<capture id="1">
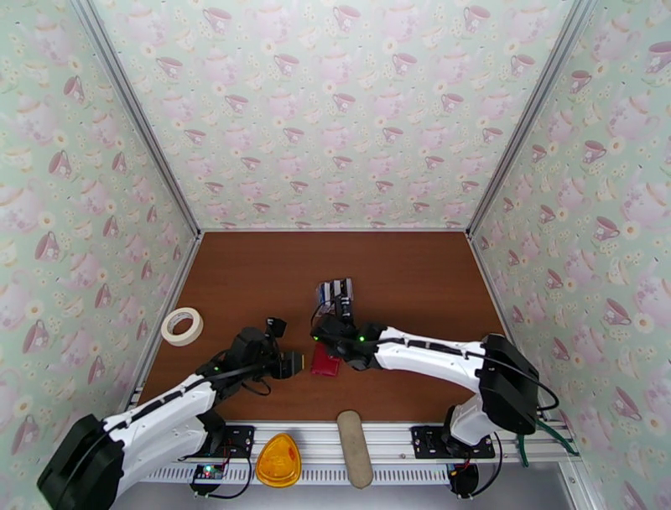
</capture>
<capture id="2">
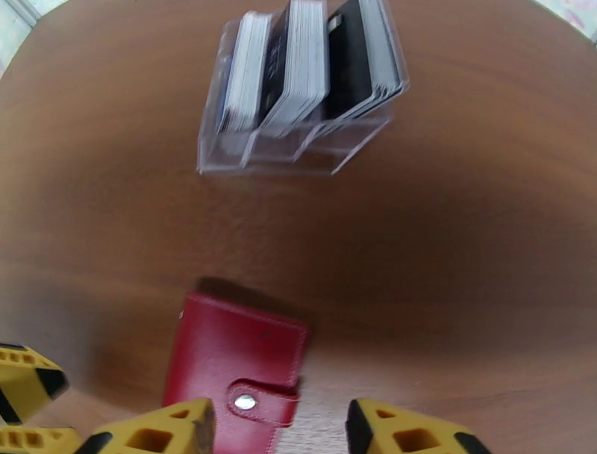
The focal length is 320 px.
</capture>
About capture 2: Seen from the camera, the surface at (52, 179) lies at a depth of 0.216 m.
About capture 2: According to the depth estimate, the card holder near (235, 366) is 0.177 m from the camera.
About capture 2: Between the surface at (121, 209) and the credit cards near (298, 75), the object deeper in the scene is the surface at (121, 209).
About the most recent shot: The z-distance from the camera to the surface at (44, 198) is 0.214 m.
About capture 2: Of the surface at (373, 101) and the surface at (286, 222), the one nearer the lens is the surface at (373, 101).
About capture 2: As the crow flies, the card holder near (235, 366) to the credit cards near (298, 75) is 0.166 m.
